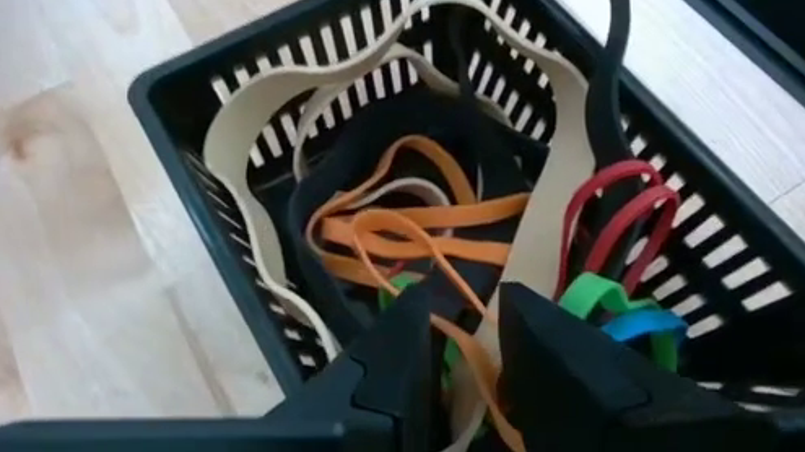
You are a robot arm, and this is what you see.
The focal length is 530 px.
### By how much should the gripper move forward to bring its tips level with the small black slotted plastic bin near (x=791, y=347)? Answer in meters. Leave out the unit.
0.007

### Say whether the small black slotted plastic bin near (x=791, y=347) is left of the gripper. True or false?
False

